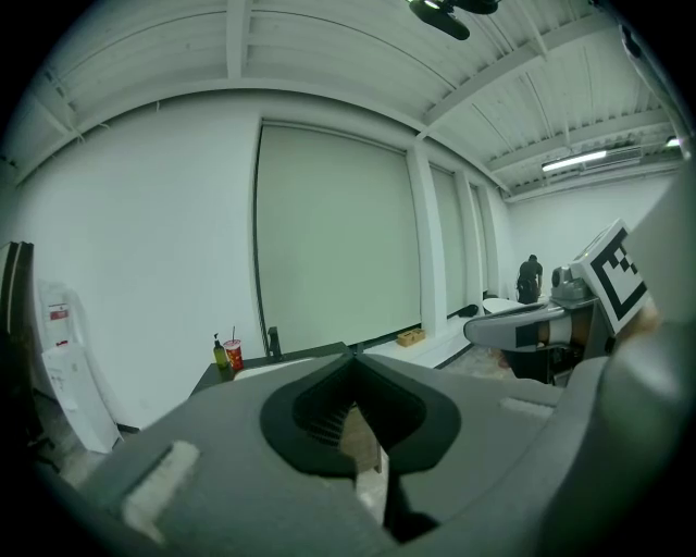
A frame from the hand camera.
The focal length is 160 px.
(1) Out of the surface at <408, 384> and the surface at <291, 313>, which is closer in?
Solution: That's the surface at <408, 384>.
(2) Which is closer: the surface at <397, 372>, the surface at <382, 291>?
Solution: The surface at <397, 372> is nearer.
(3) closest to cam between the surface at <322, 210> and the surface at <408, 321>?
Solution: Closer: the surface at <322, 210>
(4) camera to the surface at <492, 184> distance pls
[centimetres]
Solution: It's roughly 228.3 cm from the lens.
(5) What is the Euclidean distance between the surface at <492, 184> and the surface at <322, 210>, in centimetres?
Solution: About 335.2 cm, straight-line.
